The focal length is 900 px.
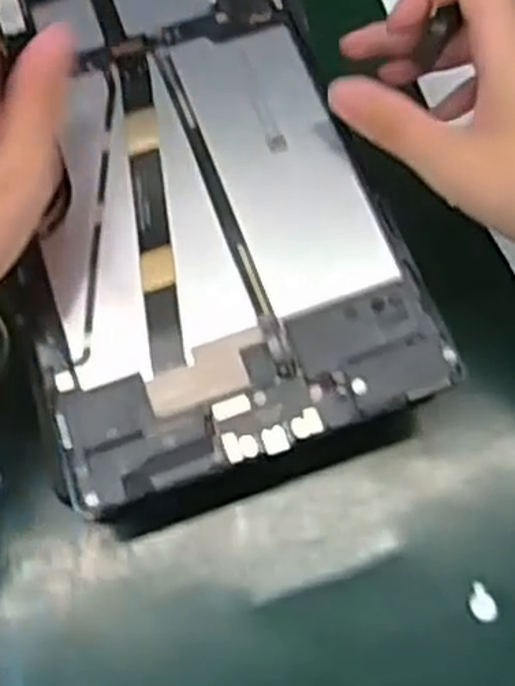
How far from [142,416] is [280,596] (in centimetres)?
9.1

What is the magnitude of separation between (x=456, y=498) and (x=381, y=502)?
0.099 ft

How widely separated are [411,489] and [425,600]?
1.65 inches

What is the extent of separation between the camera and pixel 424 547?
14.82 inches

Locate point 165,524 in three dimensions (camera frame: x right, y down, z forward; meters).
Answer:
(-0.038, 0.072, 0.378)

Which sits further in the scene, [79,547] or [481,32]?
[79,547]

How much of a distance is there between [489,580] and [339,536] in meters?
0.06

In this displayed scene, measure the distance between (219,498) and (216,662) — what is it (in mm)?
59

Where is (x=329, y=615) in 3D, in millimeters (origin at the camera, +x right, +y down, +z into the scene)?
(27, 102, 368)

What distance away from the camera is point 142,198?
364mm

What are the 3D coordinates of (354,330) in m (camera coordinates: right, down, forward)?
(0.036, -0.006, 0.345)

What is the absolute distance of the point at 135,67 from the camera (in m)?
0.38

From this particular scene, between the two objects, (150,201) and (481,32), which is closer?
(481,32)

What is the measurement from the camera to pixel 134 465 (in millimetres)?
332

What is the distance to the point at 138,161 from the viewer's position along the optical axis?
369 millimetres

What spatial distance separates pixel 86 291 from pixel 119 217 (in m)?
0.03

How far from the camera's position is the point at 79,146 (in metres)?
0.37

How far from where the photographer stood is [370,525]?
0.38 m

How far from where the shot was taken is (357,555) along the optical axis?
37.4 centimetres

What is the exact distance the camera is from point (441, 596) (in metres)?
0.37

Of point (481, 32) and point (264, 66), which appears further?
point (264, 66)
